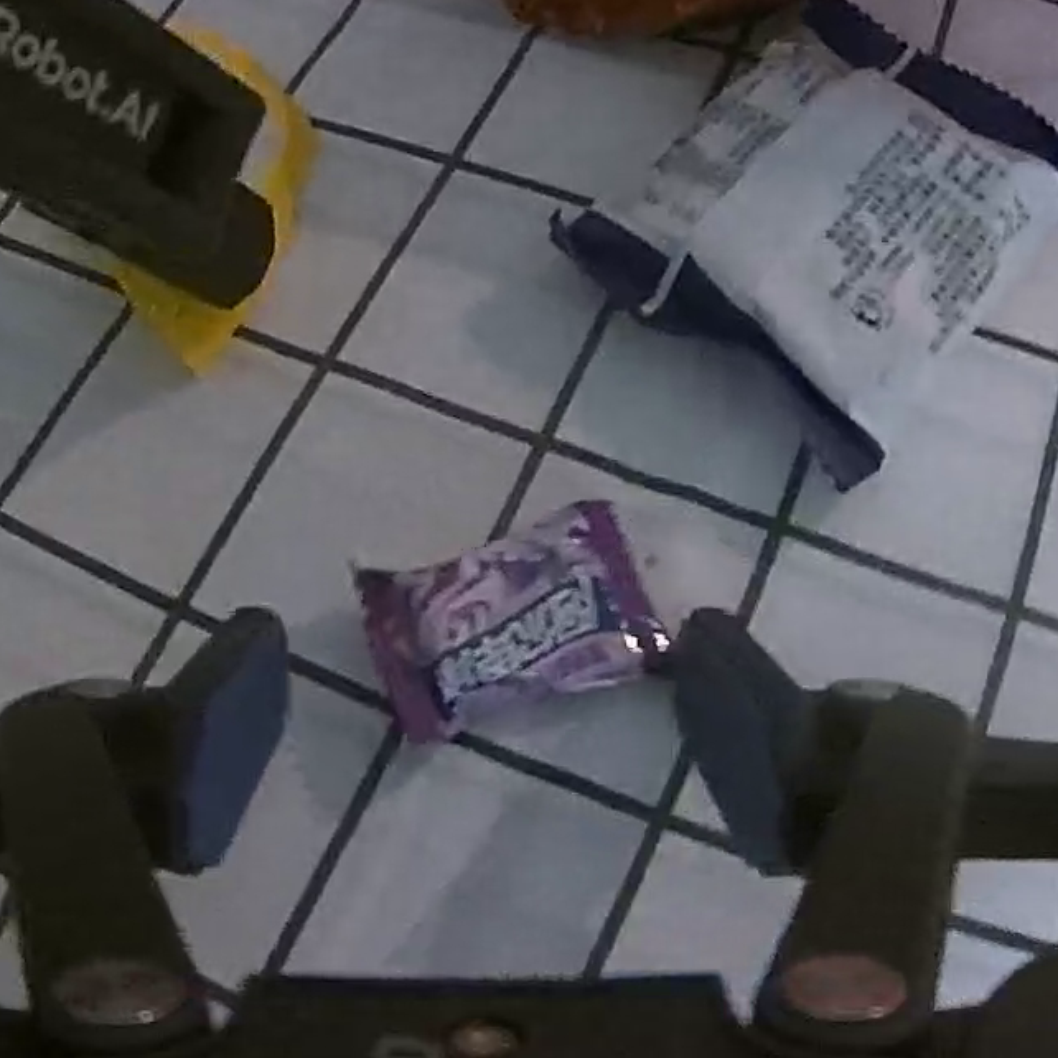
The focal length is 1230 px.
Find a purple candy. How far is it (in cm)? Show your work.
Position in the image: (534, 615)
Edge pixels: (376, 661), (642, 578)
Size in the image = √((642 - 376)² + (661 - 578)²) = 279 px
True size ≈ 3.9 cm
Depth = focal length · true size / size in the image = 1230 · 3.9 / 279 = 17.2 cm
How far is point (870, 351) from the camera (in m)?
0.182
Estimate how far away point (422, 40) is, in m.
0.244
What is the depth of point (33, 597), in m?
0.182
